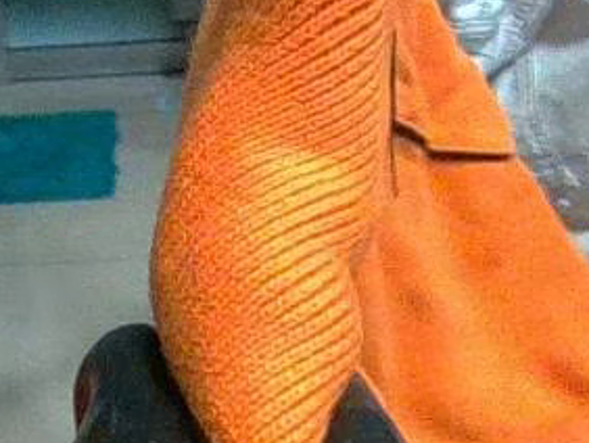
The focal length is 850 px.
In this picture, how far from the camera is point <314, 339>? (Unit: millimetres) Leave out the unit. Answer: 72
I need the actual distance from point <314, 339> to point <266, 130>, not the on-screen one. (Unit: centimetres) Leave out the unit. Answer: 1.8
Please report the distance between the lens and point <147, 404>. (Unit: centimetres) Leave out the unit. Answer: 7.1
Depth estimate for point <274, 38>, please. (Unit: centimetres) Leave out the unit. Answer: 7.7
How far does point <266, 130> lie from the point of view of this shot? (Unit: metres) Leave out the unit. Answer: 0.075
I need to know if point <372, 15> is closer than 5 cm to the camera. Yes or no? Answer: no
